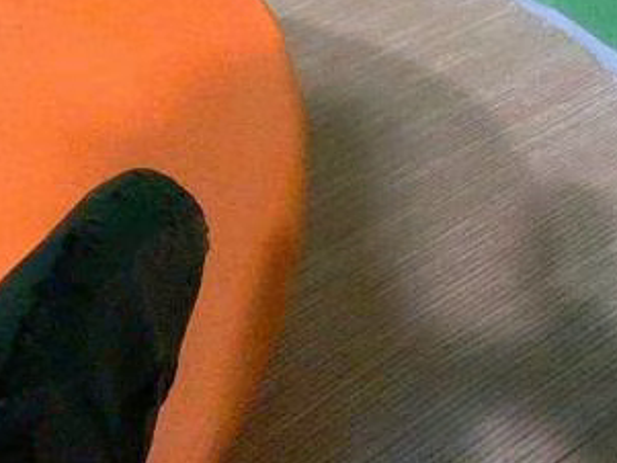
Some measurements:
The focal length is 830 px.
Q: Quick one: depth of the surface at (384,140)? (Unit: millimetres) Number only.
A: 194
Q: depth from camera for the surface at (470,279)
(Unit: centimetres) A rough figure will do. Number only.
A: 17
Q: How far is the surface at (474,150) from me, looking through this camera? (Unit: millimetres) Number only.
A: 188
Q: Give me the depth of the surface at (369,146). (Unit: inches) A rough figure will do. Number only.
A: 8
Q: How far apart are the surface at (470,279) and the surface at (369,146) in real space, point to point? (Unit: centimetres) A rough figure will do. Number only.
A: 4
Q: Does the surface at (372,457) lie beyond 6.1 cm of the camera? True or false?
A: True.
